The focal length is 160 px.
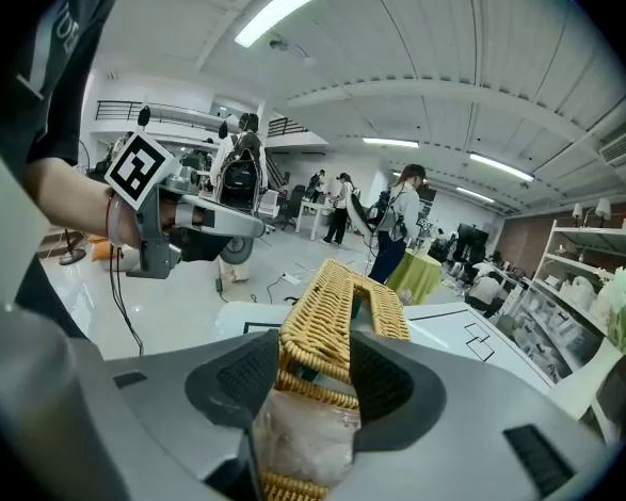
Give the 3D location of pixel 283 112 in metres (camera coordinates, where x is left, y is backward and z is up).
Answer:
(0.709, -3.110, 3.285)

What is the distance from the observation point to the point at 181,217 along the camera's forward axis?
0.145m

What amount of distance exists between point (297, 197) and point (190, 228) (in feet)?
13.133

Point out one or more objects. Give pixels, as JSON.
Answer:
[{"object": "clear plastic pack", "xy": [304, 436]}]

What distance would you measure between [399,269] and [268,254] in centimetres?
186.0

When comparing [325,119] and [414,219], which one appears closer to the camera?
[414,219]

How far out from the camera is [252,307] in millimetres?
270

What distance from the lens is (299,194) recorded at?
3.921 meters

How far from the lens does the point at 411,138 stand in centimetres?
297.7

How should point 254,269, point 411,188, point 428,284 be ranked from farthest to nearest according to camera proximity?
point 254,269
point 428,284
point 411,188

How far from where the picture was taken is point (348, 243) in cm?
406.7

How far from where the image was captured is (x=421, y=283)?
1553mm

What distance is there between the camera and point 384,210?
138.2 cm

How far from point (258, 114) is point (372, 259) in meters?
3.930

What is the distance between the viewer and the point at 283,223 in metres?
4.093

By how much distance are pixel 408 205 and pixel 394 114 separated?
2.578m

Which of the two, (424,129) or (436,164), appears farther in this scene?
(436,164)

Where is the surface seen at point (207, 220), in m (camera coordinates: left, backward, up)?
(0.118, -0.159, 0.034)
